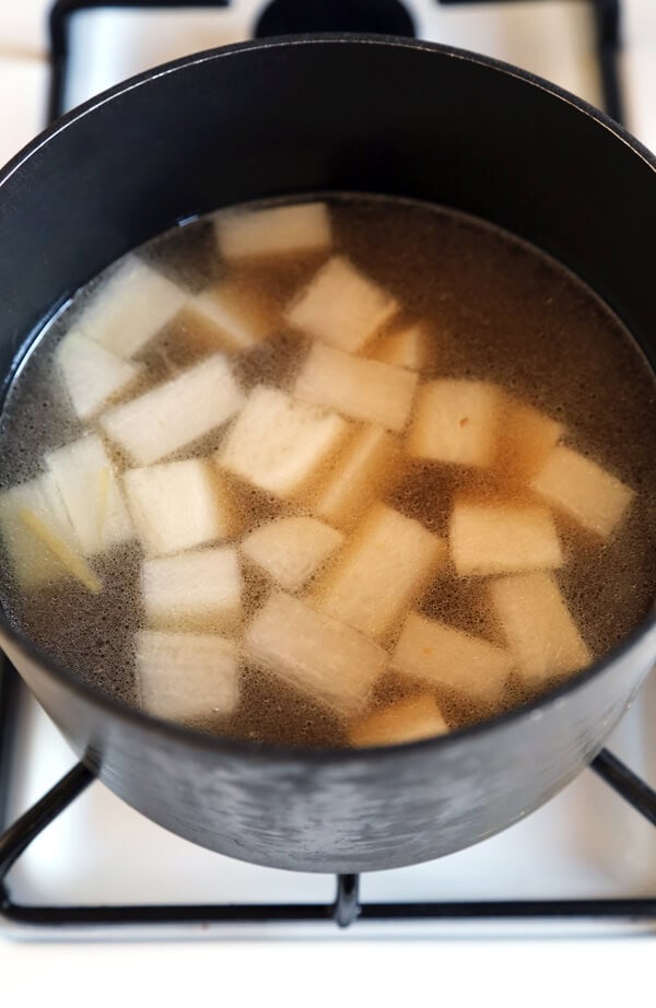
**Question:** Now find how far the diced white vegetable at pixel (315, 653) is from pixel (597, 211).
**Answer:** 14.2 cm

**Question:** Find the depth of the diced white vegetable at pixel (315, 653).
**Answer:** 45.4 cm

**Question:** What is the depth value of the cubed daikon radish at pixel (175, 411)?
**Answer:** 49.5 cm

